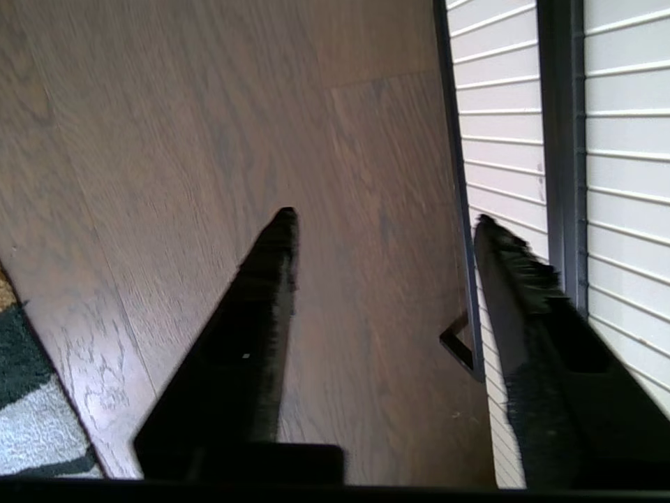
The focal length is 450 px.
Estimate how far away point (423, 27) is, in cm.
48.8
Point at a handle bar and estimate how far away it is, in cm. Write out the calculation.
Location: (562, 139)
Endpoints: (545, 158), (585, 156)
Size in pixels = √((585 - 545)² + (158 - 156)²) = 40 px
Real size ≈ 2.3 cm
Depth = focal length × real size / size in pixels = 450 × 2.3 / 40 = 25.9 cm
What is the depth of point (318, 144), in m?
0.49
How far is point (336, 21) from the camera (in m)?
0.46
